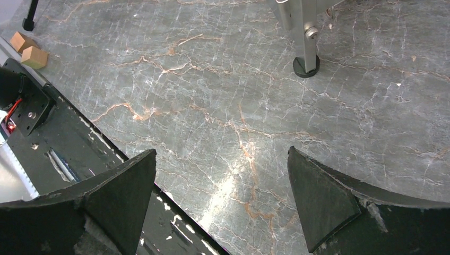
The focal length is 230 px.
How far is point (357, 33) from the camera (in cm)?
20.3
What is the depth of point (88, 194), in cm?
7.6
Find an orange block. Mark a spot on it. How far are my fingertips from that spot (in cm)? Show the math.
Where the fingertips would meet: at (221, 154), depth ≈ 15.0 cm
Orange block: at (35, 57), depth ≈ 38.3 cm
Ahead = object depth - fingertip depth = 38.3 - 15.0 = 23.3 cm
Right of the fingertips ≈ -31.6 cm
Down from the fingertips ≈ -13.6 cm
Distance = √(ahead² + right² + down²) = √(23.3² + (-31.6)² + (-13.6)²) = 41.6 cm
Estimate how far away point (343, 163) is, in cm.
18.1
